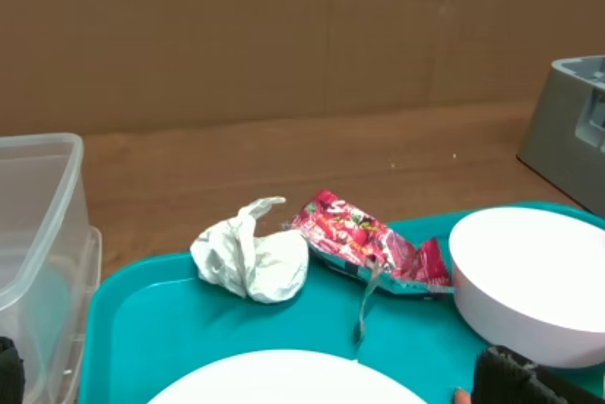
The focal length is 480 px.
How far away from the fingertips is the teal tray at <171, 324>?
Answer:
24.2cm
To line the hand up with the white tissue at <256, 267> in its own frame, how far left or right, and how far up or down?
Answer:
right: 0.5cm, down: 11.4cm
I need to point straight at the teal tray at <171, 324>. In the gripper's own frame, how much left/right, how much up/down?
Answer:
left: 5.3cm, down: 15.0cm
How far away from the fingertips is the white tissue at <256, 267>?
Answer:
22.9cm
